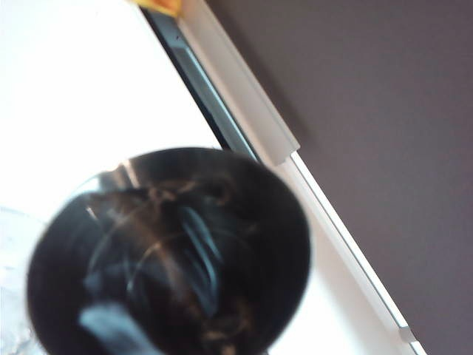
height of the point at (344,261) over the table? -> 0.000m
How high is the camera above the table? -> 0.320m
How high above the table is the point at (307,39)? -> 0.150m
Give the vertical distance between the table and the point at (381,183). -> 0.114m
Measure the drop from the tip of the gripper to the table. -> 0.233m
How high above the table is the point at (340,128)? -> 0.113m
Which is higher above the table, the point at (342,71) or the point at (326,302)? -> the point at (342,71)
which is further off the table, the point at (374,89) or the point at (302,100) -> the point at (374,89)
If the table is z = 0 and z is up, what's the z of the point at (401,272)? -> 0.061m
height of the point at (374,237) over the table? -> 0.056m
